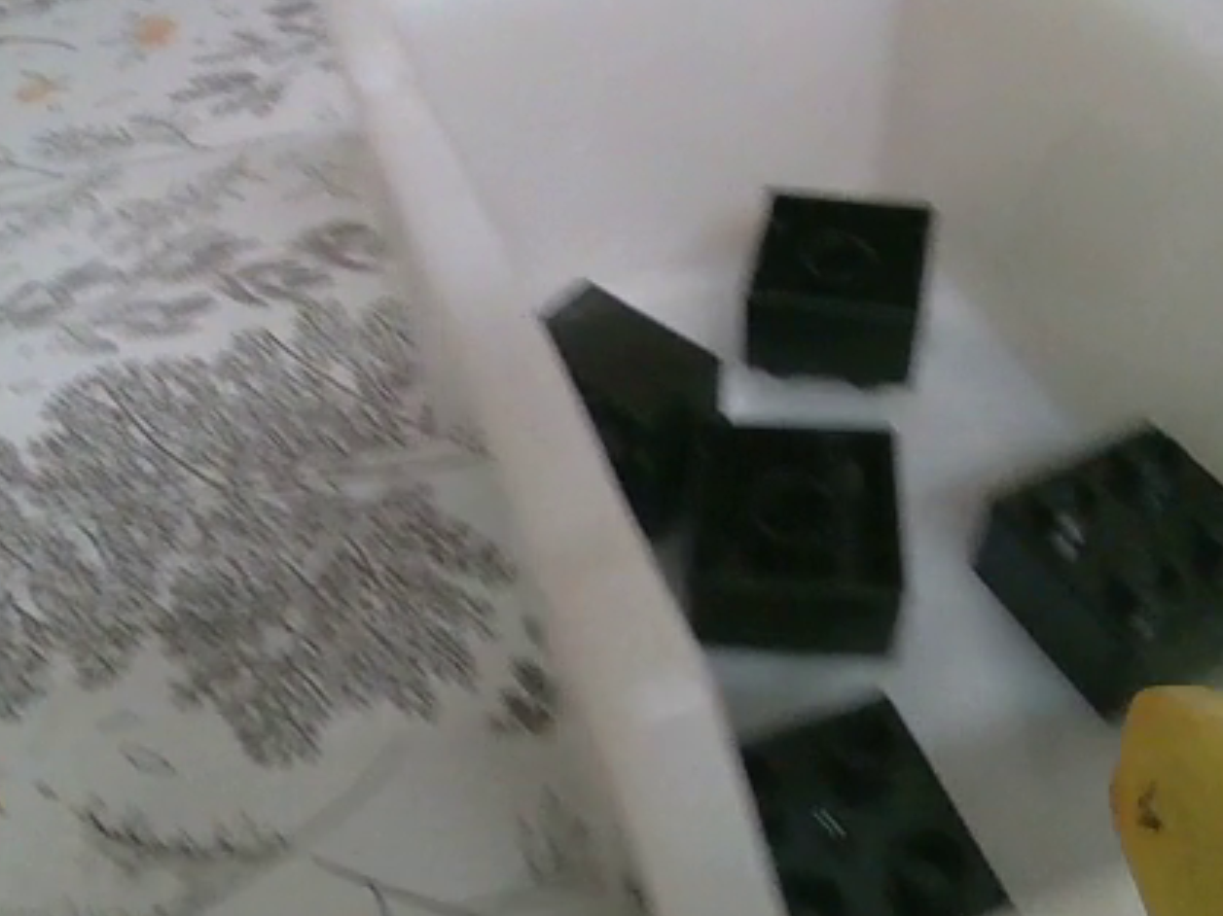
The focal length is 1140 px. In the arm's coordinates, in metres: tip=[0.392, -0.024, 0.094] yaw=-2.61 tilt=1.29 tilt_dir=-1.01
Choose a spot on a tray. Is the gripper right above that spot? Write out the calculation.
Tray: pixel (588, 552)
Spot straight below the gripper: below the image
Gap right in the image ~ 0.004 m
Gap up in the image ~ 0.021 m
Image right, in the arm's axes = (cos(yaw), sin(yaw)) = (cos(-2.61), sin(-2.61)) = (-0.862, -0.507)
Image up, in the arm's axes = (-sin(yaw), cos(yaw)) = (0.507, -0.862)
Move = gap right * image right + gap up * image up = 0.004 * (-0.862, -0.507) + 0.021 * (0.507, -0.862) = (0.007, -0.020) m
New position = tip + move = (0.392, -0.024) + (0.007, -0.020) = (0.399, -0.044) m
Distance to move = sqrt(0.007**2 + (-0.020)**2) = 0.021 m
Lined up (within 0.02 m)? 0.021 >= 0.02, so no
